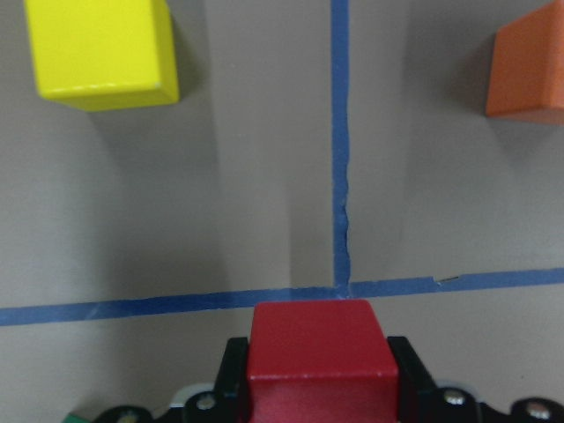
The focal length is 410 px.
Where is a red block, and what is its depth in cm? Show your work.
Pixel: (322, 366)
Edge pixels: (248, 361), (394, 361)
Apparent size = 394 - 248 = 146 px
True size: about 4.8 cm
Distance = focal length * true size / apparent size = 410 * 4.8 / 146 = 13.5 cm
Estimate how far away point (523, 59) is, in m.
0.20
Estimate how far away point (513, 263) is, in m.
0.24
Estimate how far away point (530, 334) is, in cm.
25.0
